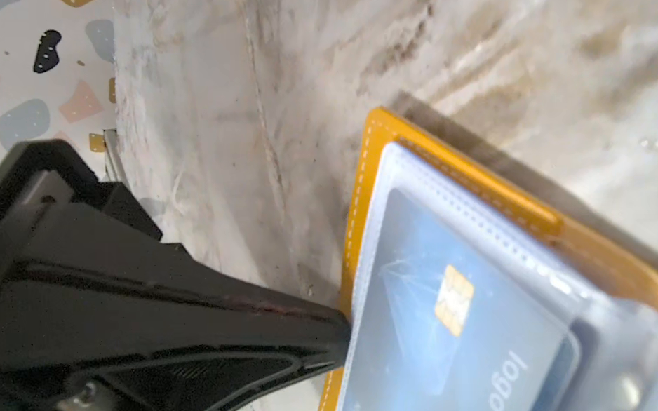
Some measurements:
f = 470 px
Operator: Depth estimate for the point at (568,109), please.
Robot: Somewhere near 2.9 inches.
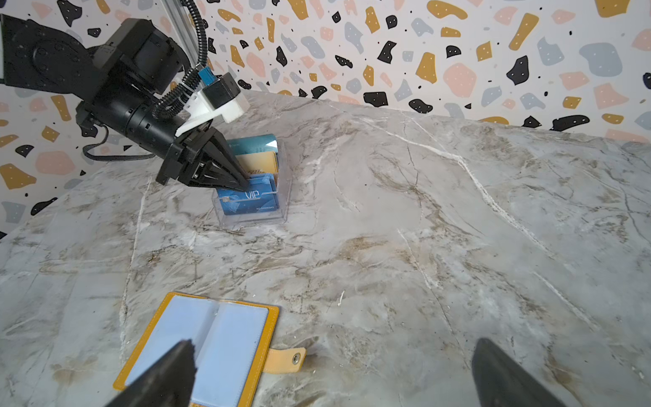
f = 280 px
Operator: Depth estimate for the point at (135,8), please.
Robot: Somewhere near 26.2 inches.
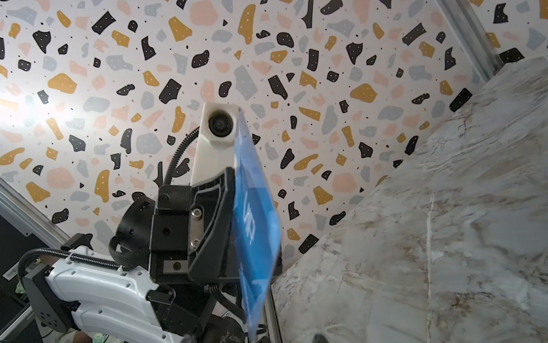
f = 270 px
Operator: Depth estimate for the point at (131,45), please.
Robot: Somewhere near 24.0 inches.
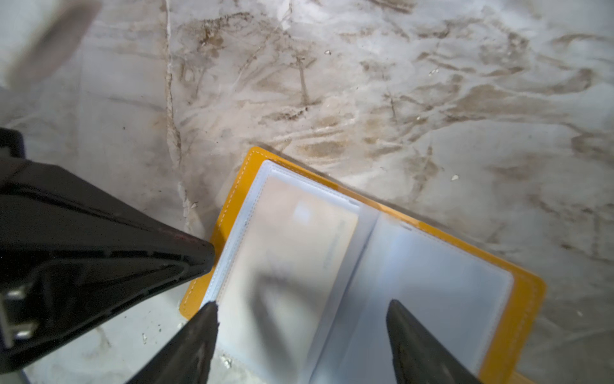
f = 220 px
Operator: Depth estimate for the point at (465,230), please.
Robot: Somewhere near 4.3 inches.
